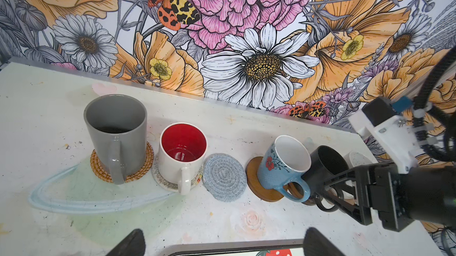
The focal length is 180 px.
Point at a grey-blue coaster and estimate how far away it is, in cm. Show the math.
Position in the image: (224, 178)
Opposite edges: (224, 153), (224, 201)
Apparent size = 201 - 153 = 48 px
Actual size: about 10.8 cm
Distance = focal length * actual size / apparent size = 180 * 10.8 / 48 = 40.5 cm
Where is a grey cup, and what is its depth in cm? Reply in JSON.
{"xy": [114, 114], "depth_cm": 29.4}
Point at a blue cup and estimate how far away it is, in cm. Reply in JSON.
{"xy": [293, 160], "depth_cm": 38.4}
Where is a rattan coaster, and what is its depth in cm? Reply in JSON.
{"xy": [100, 172], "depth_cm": 31.4}
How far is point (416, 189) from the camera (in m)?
0.194
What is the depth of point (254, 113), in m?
0.582
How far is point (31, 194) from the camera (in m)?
0.268
